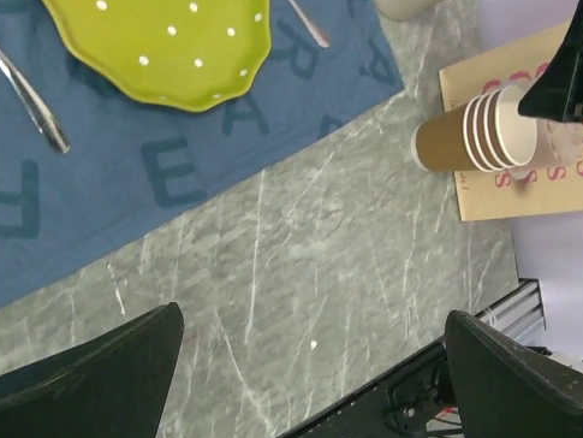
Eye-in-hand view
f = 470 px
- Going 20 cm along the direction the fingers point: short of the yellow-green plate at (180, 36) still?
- Yes
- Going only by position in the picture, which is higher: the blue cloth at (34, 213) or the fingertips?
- The blue cloth at (34, 213)
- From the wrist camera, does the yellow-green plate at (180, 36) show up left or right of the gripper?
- Left
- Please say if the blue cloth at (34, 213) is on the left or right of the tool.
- Left
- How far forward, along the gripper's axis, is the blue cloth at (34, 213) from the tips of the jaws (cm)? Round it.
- 15 cm
